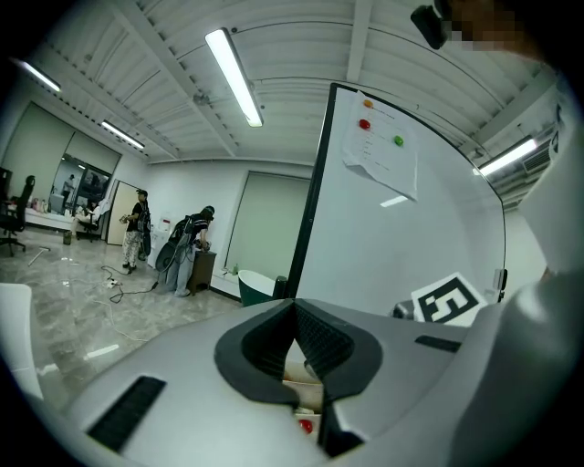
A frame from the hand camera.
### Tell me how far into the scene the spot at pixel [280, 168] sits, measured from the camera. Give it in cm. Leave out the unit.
274.6

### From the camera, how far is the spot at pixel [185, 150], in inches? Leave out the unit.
107.6

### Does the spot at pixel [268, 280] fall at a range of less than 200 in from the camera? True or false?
true

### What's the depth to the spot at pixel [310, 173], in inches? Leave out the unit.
105.7

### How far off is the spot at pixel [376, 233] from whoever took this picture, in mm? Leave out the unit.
250

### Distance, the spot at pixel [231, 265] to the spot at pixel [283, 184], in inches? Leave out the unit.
78.0

